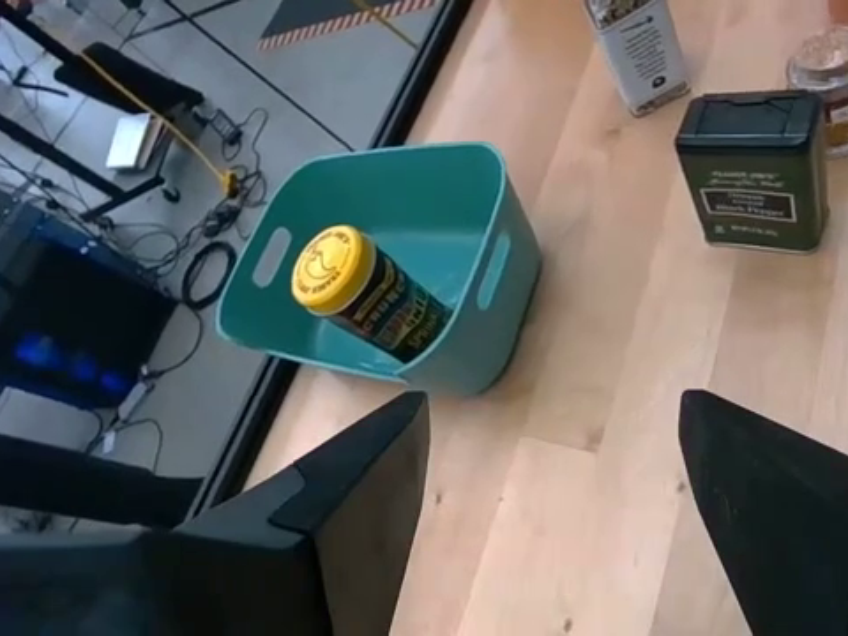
- To get the yellow-topped jar near (352, 285) over to the small cork-topped jar near (831, 69), would it have to go right or left in the image? Format: JSON
- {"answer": "right"}
- The small cork-topped jar near (831, 69) is the goal: which vertical direction on screen gets the yellow-topped jar near (352, 285) there? Format: JSON
- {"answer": "up"}
